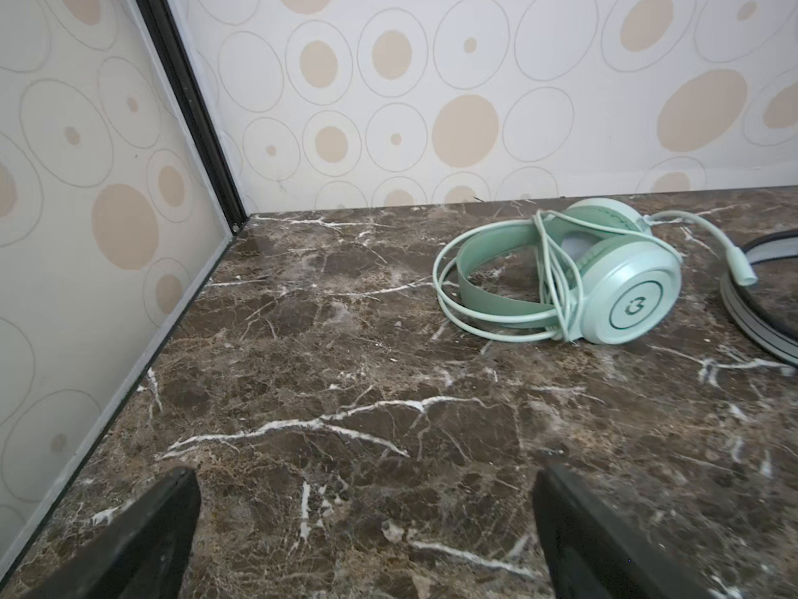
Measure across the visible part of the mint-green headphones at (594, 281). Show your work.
Physical span ≈ 13.9 cm
Edges: (576, 203), (610, 343)
Span in pixels = √((610 - 576)² + (343 - 203)²) = 144 px
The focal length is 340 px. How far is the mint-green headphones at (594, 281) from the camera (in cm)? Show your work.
Distance = focal length · physical span / span in pixels = 340 · 13.9 / 144 = 32.8 cm
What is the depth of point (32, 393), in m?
0.343
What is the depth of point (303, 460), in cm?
30.4
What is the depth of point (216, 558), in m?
0.259
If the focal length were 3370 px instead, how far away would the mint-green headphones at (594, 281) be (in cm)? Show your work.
Distance = focal length · physical span / span in pixels = 3370 · 13.9 / 144 = 325.3 cm
